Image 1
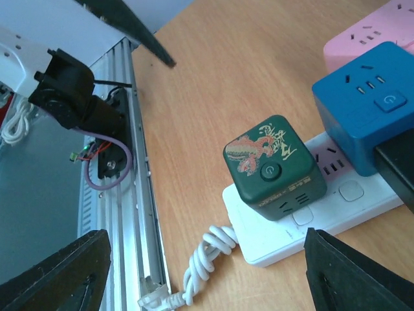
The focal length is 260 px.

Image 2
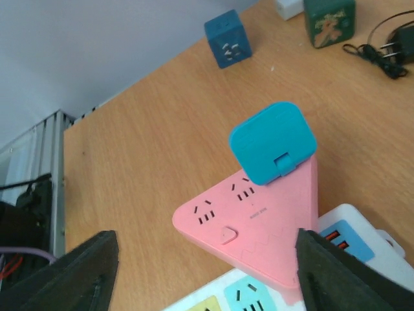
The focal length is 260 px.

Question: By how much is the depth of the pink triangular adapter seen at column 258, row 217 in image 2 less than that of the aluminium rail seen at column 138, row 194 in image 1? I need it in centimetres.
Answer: 15.5cm

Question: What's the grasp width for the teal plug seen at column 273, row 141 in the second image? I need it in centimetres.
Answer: Approximately 6.4cm

